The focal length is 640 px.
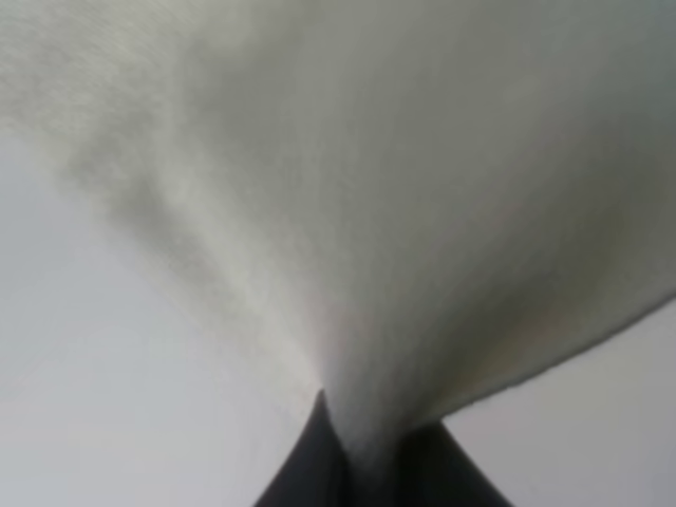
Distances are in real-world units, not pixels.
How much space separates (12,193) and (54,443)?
0.10 m

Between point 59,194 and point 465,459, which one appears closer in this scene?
point 465,459

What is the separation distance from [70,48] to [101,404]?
12.7 centimetres

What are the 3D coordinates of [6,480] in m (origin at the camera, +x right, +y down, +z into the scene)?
(-0.133, 0.088, 0.255)

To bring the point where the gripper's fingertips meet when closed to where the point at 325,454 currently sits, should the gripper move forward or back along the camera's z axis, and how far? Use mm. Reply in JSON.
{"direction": "back", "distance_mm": 30}

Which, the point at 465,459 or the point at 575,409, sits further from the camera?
the point at 575,409

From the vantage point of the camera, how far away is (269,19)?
181 mm

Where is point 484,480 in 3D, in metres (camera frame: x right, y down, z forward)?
(0.019, 0.030, 0.088)

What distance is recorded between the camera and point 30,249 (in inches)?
8.68

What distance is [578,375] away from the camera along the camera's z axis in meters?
0.23

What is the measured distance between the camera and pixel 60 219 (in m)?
0.22

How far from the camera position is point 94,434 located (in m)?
0.24

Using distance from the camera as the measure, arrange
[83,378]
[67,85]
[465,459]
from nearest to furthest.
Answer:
[465,459], [67,85], [83,378]

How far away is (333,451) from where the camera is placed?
0.311 ft

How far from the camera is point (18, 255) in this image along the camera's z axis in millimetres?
221

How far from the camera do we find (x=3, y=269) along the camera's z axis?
22.4cm

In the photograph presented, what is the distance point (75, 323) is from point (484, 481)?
0.18 m

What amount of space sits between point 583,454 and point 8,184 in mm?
222

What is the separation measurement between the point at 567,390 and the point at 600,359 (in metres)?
0.02

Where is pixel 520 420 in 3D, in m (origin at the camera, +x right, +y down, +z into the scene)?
(0.064, 0.060, 0.235)

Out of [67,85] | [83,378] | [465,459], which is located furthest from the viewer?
[83,378]

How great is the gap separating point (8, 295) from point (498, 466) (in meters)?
0.19

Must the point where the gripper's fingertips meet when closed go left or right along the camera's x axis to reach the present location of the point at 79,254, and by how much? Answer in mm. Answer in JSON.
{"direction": "left", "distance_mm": 93}

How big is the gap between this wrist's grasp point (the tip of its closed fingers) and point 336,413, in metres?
0.02

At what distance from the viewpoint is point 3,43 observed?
19.3 cm

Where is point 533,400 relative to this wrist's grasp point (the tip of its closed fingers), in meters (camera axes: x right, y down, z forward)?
(0.065, 0.022, 0.108)
